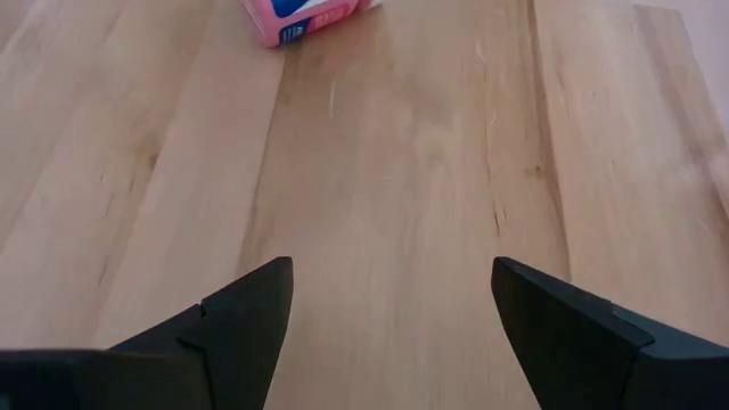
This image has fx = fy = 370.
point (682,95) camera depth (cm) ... 19.9
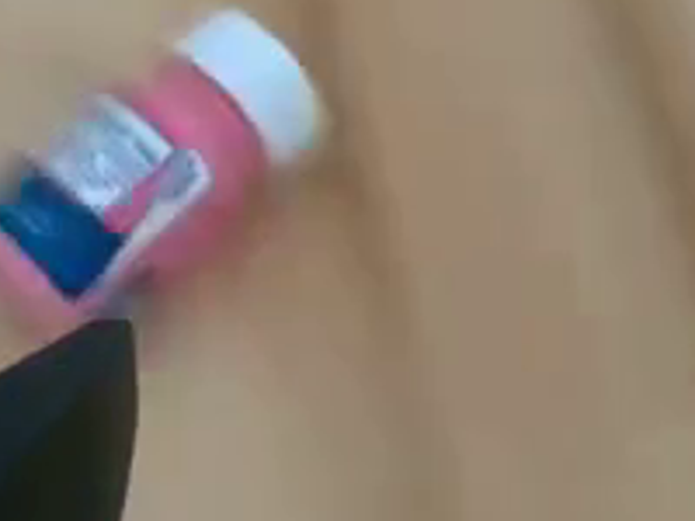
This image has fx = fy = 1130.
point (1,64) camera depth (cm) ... 28.2
